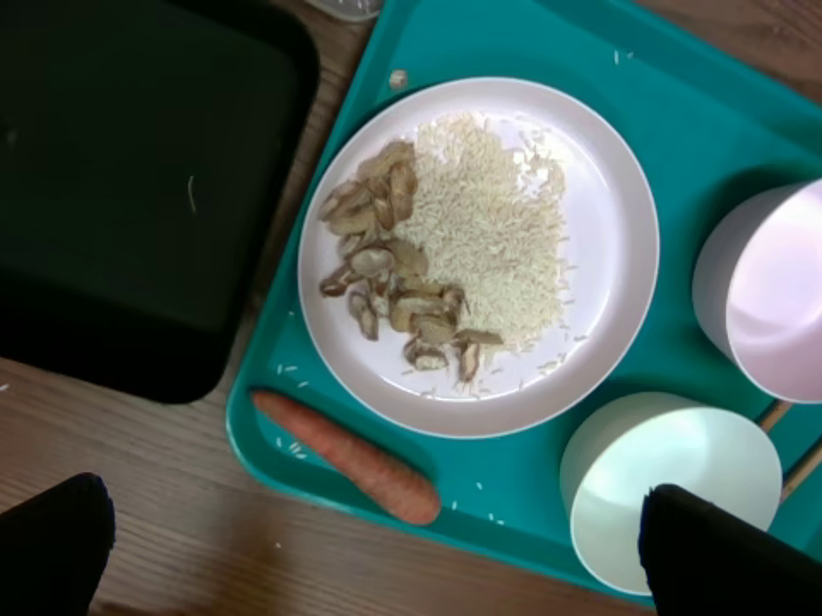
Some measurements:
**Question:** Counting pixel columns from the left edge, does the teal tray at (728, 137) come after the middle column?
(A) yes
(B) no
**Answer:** A

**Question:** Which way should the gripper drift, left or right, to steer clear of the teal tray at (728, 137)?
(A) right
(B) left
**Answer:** B

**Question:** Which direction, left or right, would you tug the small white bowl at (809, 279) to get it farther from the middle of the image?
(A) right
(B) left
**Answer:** A

